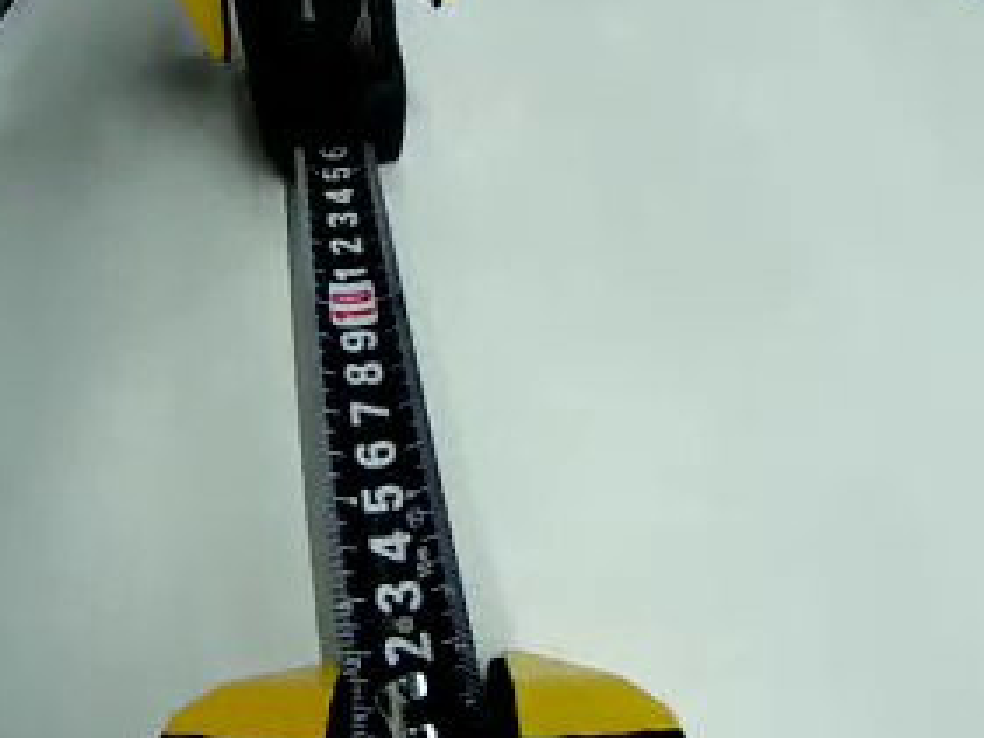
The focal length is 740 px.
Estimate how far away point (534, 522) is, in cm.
14.3
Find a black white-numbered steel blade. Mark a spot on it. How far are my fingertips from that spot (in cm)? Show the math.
Where the fingertips would meet: at (421, 654), depth ≈ 12.5 cm
Black white-numbered steel blade: at (397, 631), depth ≈ 12.1 cm
Forward = object depth - fingertip depth = 12.1 - 12.5 = -0.4 cm
Right of the fingertips ≈ -0.4 cm
Down from the fingertips ≈ -0.7 cm
Distance = √(forward² + right² + down²) = √((-0.4)² + (-0.4)² + (-0.7)²) = 0.9 cm
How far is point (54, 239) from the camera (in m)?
0.21
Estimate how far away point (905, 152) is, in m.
0.21
